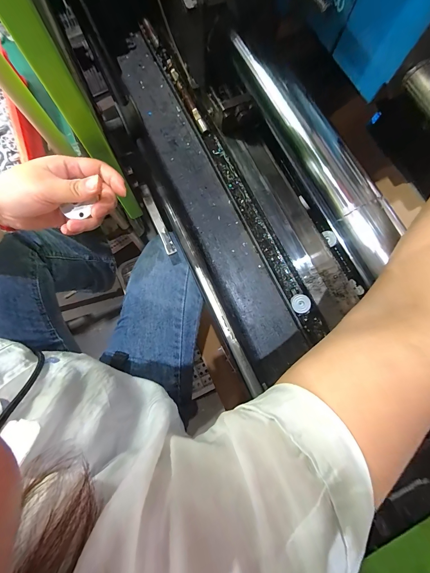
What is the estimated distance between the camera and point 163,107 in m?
0.49

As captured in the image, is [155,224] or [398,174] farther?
[398,174]

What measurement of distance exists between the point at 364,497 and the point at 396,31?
396 millimetres

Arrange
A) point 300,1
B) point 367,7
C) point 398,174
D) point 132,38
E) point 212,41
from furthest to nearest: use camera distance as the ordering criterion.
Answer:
1. point 398,174
2. point 132,38
3. point 212,41
4. point 300,1
5. point 367,7

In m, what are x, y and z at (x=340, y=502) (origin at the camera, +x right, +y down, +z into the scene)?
(0.058, 0.098, 0.124)

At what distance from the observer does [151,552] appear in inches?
4.33

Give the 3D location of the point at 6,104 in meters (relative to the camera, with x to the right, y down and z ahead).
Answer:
(-0.411, -0.363, 0.467)

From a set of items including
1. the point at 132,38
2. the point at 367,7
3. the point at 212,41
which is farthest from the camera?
the point at 132,38

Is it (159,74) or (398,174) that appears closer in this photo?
(159,74)

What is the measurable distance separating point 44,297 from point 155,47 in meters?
0.56

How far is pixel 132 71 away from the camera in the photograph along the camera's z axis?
1.650ft

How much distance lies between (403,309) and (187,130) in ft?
1.57

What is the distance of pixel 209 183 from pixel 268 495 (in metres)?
0.44

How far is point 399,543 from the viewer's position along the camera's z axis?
0.28 m

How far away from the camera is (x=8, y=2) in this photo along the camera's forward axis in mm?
163

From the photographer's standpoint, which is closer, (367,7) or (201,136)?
(367,7)

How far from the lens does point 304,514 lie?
0.383 ft

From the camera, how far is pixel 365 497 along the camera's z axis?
0.13 m

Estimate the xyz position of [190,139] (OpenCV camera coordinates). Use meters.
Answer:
(-0.048, -0.293, 0.475)

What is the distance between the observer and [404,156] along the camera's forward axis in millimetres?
594

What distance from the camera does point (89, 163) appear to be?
22.1 centimetres

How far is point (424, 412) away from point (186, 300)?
1.072 ft

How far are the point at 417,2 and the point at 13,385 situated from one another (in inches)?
19.69
